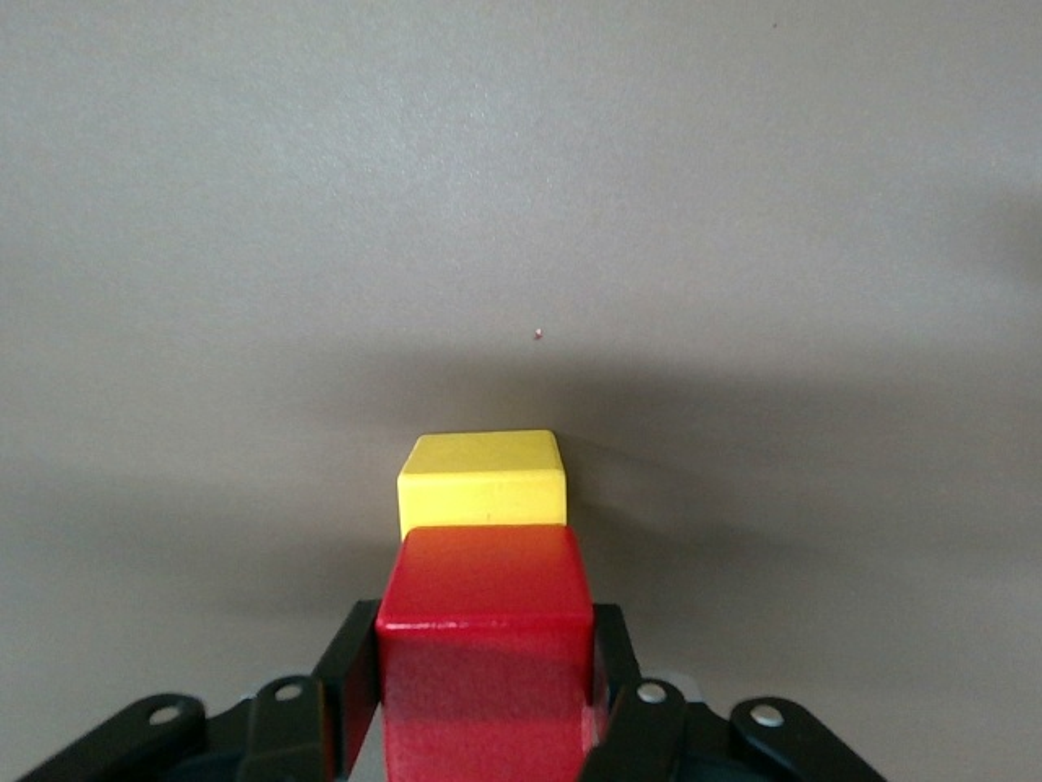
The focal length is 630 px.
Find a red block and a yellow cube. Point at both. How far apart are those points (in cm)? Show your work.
Red block: pixel (485, 686), depth ≈ 14.1 cm
Yellow cube: pixel (482, 476), depth ≈ 18.1 cm
Difference across the image ≈ 4.3 cm
Depth difference = 18.1 − 14.1 = 4.0 cm
Distance = √(difference across the image² + depth difference²) = √(4.3² + 4.0²) = 5.9 cm
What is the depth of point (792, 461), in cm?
23.2
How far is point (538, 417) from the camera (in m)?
0.225
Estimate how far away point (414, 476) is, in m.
0.183
